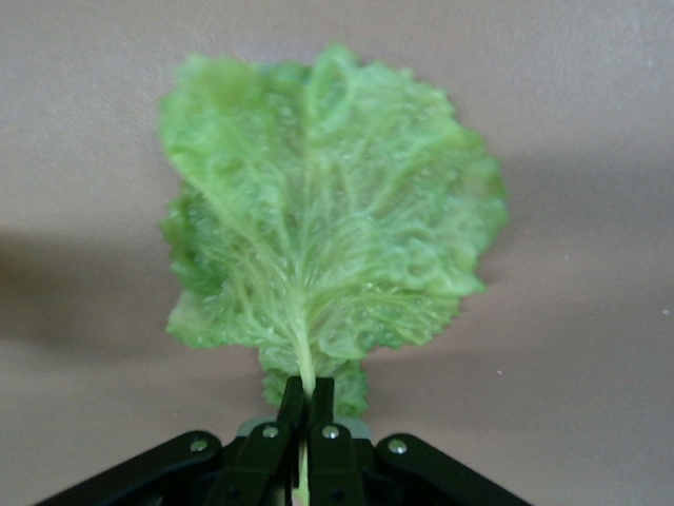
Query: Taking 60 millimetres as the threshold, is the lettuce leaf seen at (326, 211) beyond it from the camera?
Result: Yes
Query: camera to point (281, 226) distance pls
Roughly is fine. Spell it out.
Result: One hundred thirty-nine millimetres
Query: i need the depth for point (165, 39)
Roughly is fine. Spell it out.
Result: One hundred thirty-nine millimetres
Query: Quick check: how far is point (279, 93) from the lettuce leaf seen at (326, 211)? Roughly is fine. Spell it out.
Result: Forty-three millimetres
